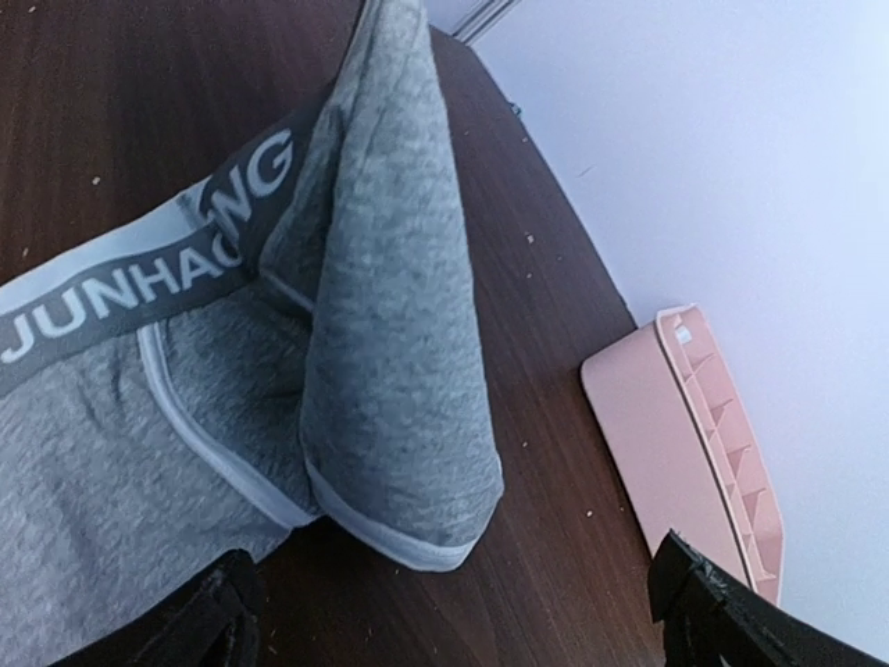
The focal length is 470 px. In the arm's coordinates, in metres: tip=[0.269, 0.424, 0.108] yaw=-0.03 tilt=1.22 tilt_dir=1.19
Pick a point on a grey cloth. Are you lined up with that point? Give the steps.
Grey cloth: at (316, 392)
Where the gripper would land, going straight down: (285, 598)
Offset right in the picture: about -0.028 m, after correcting for the viewing angle (in raw pixels, the point is right of the landing spot)
Offset up in the picture: about 0.048 m
Picture right, in the arm's axes = (cos(yaw), sin(yaw)) = (cos(-0.03), sin(-0.03)) = (1.000, -0.030)
Picture up, in the arm's axes = (-sin(yaw), cos(yaw)) = (0.030, 1.000)
Move = offset right * picture right + offset up * picture up = -0.028 * (1.000, -0.030) + 0.048 * (0.030, 1.000) = (-0.027, 0.049) m
New position = tip + move = (0.269, 0.424) + (-0.027, 0.049) = (0.242, 0.473) m
Distance to move = sqrt((-0.027)^2 + 0.049^2) = 0.056 m
Lined up (within 0.02 m)? 0.056 >= 0.02, so no
